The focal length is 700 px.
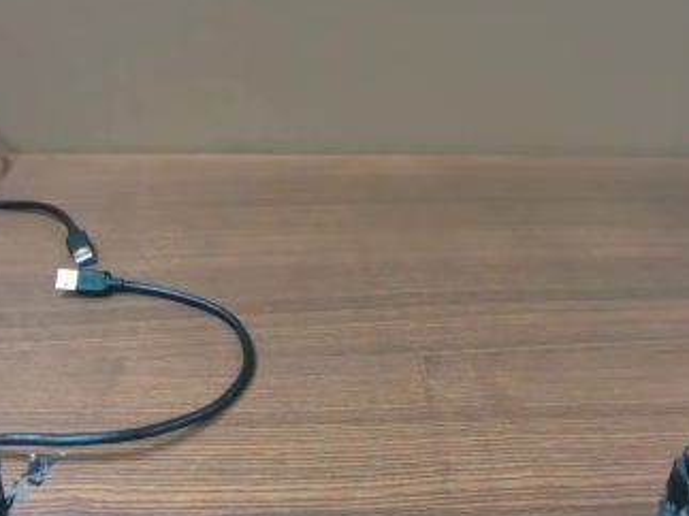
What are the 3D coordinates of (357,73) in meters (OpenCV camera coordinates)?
(0.011, -0.159, 0.591)

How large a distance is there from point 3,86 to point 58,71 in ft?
0.165

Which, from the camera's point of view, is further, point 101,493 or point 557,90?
point 557,90

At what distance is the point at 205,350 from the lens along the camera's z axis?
0.383 m

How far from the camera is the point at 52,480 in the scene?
305 millimetres

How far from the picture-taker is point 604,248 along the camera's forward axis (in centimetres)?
49.5

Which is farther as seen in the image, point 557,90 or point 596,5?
point 557,90

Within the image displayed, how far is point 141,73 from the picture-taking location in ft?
1.903

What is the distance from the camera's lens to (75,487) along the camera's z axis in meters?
0.303

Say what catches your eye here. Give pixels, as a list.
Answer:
- cable (246, 365)

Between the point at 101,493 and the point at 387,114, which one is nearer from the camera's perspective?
the point at 101,493

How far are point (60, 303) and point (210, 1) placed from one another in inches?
10.97

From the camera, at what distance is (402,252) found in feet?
1.571

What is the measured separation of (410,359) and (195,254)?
17.1 cm

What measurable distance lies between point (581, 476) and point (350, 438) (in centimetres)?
10.7

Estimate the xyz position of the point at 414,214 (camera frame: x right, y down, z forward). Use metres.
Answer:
(0.054, -0.034, 0.529)

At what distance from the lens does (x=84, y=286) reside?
42.2 cm

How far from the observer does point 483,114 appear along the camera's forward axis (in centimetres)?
61.7
